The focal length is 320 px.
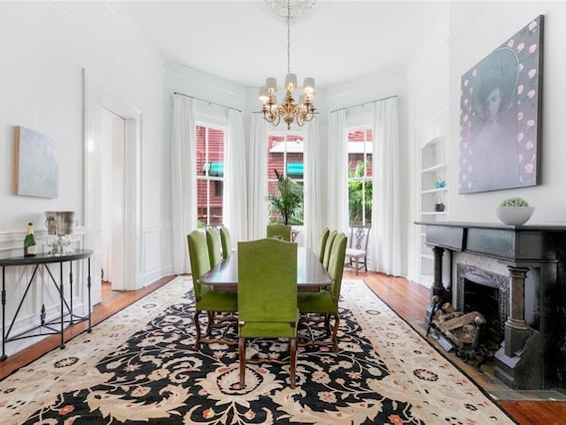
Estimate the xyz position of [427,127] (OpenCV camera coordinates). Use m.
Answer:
(2.27, -1.33, 4.92)

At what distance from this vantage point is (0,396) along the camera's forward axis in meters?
1.98

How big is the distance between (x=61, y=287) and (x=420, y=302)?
4003 millimetres

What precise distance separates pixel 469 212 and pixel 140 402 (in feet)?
10.4

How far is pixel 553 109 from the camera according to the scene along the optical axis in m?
2.08

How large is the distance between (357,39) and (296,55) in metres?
1.04

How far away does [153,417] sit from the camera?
179 cm

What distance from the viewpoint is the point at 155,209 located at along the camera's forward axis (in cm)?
547

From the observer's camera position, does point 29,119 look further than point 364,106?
No

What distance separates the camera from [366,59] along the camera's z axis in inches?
214

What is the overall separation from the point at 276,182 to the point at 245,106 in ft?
5.62

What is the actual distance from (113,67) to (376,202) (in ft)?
15.4

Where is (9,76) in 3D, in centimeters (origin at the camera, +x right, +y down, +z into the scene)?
(-226, -112, 262)

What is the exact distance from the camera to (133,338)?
292cm

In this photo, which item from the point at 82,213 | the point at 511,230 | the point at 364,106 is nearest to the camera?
the point at 511,230

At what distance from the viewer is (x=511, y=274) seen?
209 centimetres

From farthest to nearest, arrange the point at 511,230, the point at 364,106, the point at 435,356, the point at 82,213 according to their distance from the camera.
the point at 364,106, the point at 82,213, the point at 435,356, the point at 511,230

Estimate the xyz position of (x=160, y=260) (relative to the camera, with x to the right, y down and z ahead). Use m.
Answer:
(-2.15, 0.85, 5.59)

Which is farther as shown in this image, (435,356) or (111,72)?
(111,72)

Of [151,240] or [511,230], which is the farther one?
[151,240]

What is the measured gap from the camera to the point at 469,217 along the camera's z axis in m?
3.07

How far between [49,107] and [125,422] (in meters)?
2.92

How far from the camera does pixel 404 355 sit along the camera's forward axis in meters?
2.59
